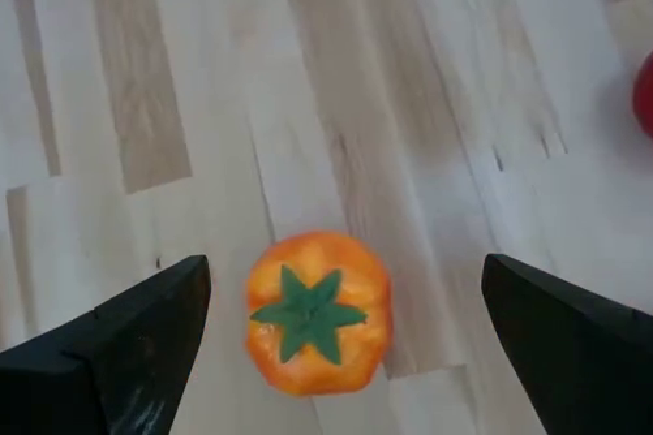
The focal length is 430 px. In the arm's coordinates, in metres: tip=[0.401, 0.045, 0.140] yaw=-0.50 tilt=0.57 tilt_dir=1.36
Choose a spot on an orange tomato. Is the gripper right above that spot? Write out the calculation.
Orange tomato: at (316, 311)
Going straight down, the gripper lands at: (365, 277)
Offset right in the picture: about -0.022 m
Offset up in the picture: about -0.014 m
Picture right, in the arm's axes = (cos(yaw), sin(yaw)) = (cos(-0.50), sin(-0.50)) = (0.878, -0.479)
Picture up, in the arm's axes = (-sin(yaw), cos(yaw)) = (0.479, 0.878)
Move = offset right * picture right + offset up * picture up = -0.022 * (0.878, -0.479) + (-0.014) * (0.479, 0.878) = (-0.026, -0.002) m
Goal = tip + move = (0.401, 0.045) + (-0.026, -0.002) = (0.375, 0.043) m
Length of the move = sqrt((-0.026)^2 + (-0.002)^2) = 0.026 m
Lined up (within 0.02 m)? 0.026 >= 0.02, so no
